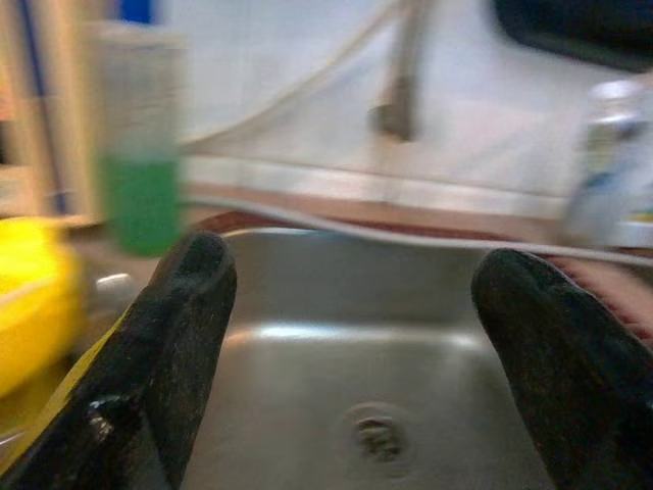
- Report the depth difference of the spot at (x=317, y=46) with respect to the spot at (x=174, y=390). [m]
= 0.379
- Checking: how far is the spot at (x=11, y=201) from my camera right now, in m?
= 0.308
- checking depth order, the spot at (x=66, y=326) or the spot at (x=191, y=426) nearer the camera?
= spot at (x=191, y=426)
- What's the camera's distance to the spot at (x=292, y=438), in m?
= 0.395
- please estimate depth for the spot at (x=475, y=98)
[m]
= 0.496
